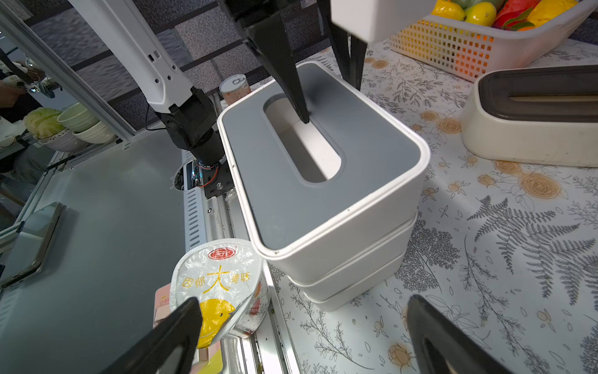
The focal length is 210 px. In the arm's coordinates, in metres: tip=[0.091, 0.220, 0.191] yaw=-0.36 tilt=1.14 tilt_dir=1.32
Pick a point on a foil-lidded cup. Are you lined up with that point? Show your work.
Foil-lidded cup: at (216, 278)
Spot straight below the gripper: (341, 342)
Offset right in the image ≈ -0.111 m
Offset up in the image ≈ 0.044 m
Image right, in the arm's axes = (cos(yaw), sin(yaw)) = (cos(-0.36), sin(-0.36)) = (0.936, -0.352)
Image up, in the arm's axes = (-sin(yaw), cos(yaw)) = (0.352, 0.936)
Move = offset right · image right + offset up · image up = -0.111 · (0.936, -0.352) + 0.044 · (0.352, 0.936) = (-0.088, 0.080) m
Goal = tip + move = (0.091, 0.220) + (-0.088, 0.080) = (0.003, 0.300) m
Length of the move = √((-0.088)² + 0.080²) = 0.119 m
Lined up (within 0.02 m)? 0.119 ≥ 0.02, so no
